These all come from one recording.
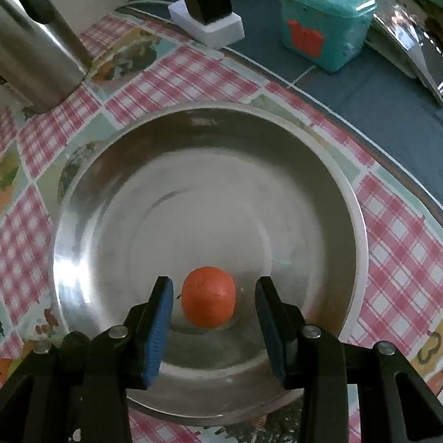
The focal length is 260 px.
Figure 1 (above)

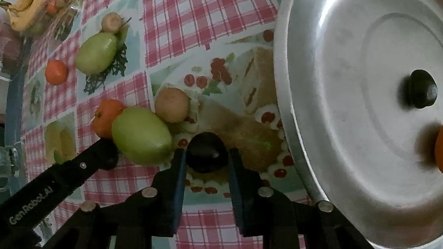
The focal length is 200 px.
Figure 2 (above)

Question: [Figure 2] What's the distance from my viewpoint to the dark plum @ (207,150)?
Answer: It's roughly 11.8cm from the lens.

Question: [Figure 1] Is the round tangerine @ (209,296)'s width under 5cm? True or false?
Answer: true

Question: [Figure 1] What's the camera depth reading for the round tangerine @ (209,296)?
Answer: Estimated at 14.2cm.

